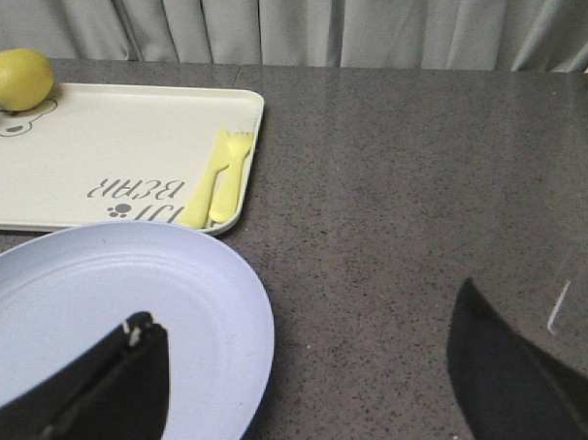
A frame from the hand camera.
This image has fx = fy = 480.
Query: Depth-wise, the spot at (409, 128) or the spot at (16, 289): which comes first?
Result: The spot at (16, 289)
Query: Which is at a greater distance from the camera, the spot at (555, 212) or the spot at (522, 356)?
Result: The spot at (555, 212)
Query: Say whether the spot at (52, 53) is located less than 60 inches from the camera that shot this.
Result: Yep
Query: How far into the scene is the spot at (367, 190), counting from the camera? (Unit: inches)
Result: Around 18 inches
Query: Estimate depth: the spot at (282, 376). (Unit: inches)
Result: Around 12 inches
Query: How far from the spot at (522, 356) is the spot at (555, 212)? (Unit: inches)
Result: Around 15 inches
